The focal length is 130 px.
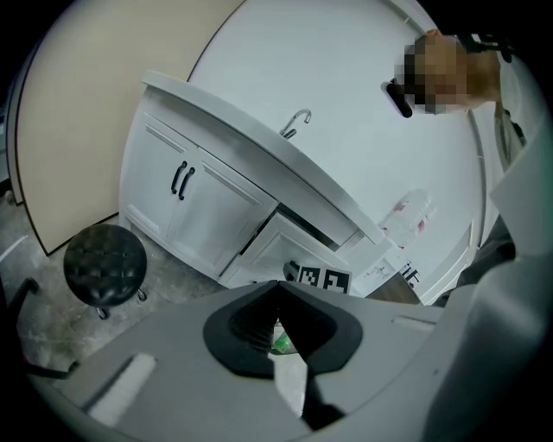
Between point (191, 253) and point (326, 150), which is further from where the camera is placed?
point (326, 150)

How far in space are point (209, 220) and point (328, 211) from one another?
39.5 cm

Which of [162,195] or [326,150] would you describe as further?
[326,150]

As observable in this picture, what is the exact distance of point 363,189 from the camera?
79.0 cm

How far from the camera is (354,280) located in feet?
2.596

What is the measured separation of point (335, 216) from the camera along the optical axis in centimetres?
39.5

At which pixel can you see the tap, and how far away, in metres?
(293,122), 0.591 metres

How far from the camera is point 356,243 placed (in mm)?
444

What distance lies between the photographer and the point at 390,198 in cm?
79.3

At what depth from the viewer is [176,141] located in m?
0.304

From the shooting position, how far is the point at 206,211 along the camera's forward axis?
405 mm

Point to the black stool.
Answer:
(104, 263)

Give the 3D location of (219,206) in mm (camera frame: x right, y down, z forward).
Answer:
(-182, -43, 397)

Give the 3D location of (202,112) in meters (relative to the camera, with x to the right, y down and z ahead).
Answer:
(-0.201, -0.297, 0.269)

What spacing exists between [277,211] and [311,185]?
5.17 inches

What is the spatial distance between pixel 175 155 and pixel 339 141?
0.829 metres

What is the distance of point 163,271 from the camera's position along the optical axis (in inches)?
21.06

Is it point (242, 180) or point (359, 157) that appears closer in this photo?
point (242, 180)

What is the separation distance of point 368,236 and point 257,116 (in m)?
0.822
